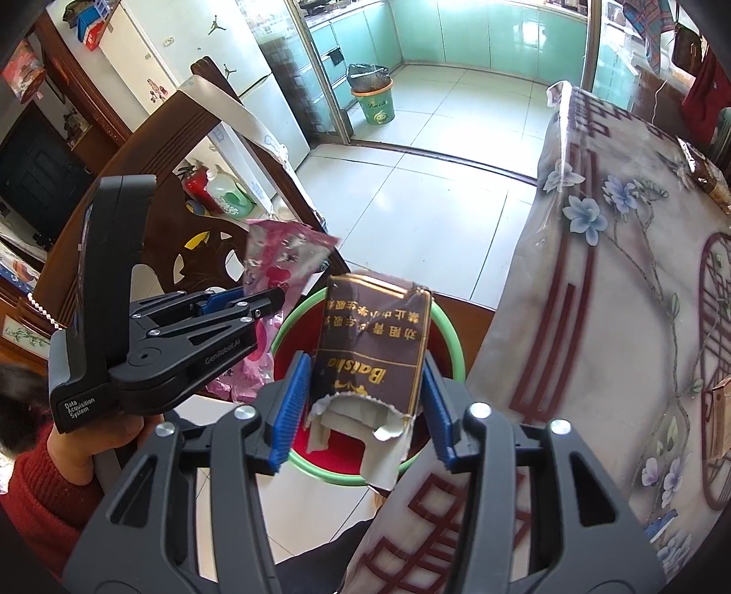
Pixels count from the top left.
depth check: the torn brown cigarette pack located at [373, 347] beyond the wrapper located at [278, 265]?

no

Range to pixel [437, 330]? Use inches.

roughly 11.7 in

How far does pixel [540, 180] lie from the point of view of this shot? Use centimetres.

roughly 29.4 cm

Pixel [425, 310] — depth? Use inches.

roughly 4.6 in

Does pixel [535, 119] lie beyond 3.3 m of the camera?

no

